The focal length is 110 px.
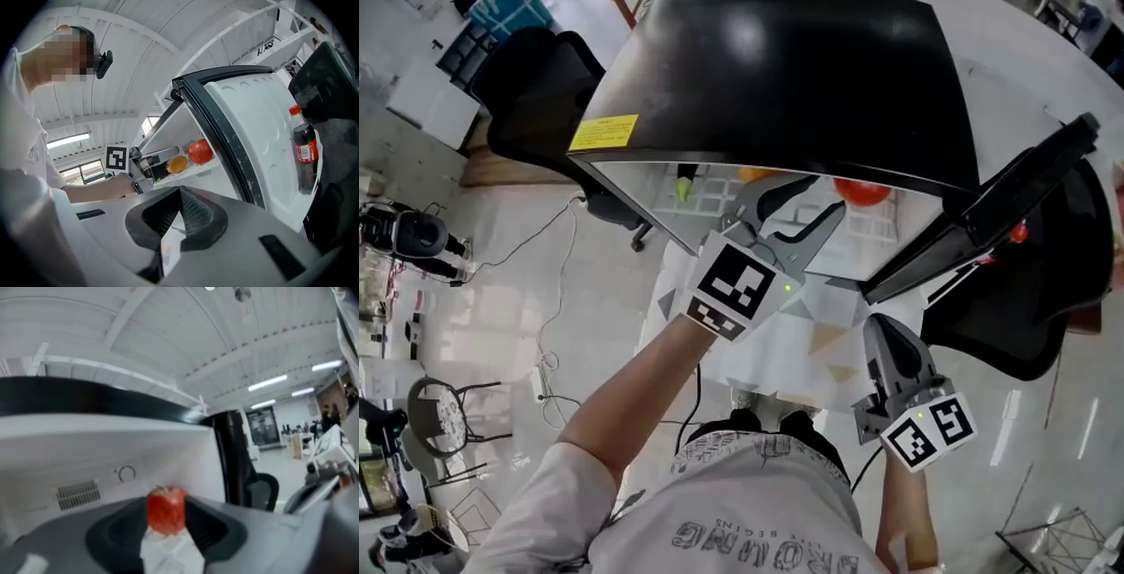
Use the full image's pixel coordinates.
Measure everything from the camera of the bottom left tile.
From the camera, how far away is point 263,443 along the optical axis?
4639 mm

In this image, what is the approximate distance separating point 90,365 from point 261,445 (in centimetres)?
634.6

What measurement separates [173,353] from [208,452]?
7.131 ft

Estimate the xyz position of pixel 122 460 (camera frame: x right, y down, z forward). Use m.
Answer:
(-0.140, 0.070, 0.229)

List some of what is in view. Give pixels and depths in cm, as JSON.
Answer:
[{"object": "round red fruit", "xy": [165, 511], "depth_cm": 12.1}]

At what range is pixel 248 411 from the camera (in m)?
5.374

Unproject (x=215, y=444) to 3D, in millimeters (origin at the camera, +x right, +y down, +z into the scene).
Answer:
(61, 23, 175)

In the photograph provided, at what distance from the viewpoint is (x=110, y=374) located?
0.666 metres

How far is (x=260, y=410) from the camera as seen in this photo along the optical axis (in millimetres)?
4972

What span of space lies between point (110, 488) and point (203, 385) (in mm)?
3376

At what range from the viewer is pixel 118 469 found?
8.51 inches

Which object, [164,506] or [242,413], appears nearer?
[164,506]

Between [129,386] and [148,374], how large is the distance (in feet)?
3.648

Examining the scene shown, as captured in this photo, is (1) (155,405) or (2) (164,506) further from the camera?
(2) (164,506)

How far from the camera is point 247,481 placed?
0.522 feet

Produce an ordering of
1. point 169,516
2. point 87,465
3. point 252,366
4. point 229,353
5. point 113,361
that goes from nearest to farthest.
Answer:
1. point 169,516
2. point 87,465
3. point 113,361
4. point 229,353
5. point 252,366

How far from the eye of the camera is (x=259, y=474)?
0.402 meters

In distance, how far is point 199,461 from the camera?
181mm
